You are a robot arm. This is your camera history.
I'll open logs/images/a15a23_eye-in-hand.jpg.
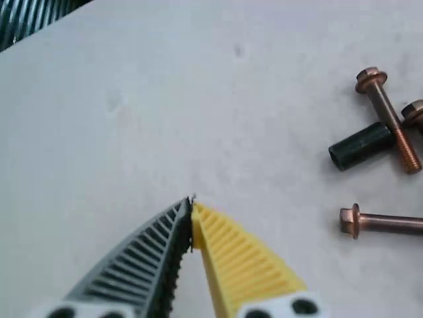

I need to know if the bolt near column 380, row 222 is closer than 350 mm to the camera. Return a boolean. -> true
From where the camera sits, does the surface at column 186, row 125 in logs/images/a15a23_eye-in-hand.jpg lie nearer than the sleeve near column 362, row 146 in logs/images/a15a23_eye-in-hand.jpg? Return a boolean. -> false
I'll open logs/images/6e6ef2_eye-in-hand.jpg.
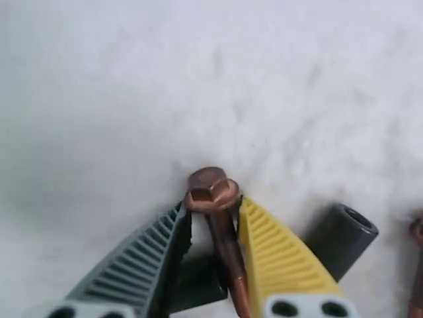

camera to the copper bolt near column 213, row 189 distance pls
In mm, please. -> 110 mm
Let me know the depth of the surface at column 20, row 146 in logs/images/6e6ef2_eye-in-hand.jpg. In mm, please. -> 122 mm
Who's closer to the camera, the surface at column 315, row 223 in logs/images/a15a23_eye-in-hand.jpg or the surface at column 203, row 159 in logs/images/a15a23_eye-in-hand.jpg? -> the surface at column 315, row 223 in logs/images/a15a23_eye-in-hand.jpg
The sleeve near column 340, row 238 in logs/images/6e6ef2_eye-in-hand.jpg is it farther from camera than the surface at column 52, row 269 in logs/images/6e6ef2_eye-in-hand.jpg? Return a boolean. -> false
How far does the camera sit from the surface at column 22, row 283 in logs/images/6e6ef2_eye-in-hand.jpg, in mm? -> 145 mm
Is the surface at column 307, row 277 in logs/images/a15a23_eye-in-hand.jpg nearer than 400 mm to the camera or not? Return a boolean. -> true
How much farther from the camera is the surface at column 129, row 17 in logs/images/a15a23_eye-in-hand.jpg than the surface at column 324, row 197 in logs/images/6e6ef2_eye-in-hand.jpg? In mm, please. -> 269 mm
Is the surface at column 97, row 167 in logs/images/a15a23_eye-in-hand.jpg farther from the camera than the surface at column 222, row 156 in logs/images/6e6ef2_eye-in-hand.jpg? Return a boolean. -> true
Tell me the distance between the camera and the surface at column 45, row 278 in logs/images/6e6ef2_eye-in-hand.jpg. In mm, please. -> 145 mm
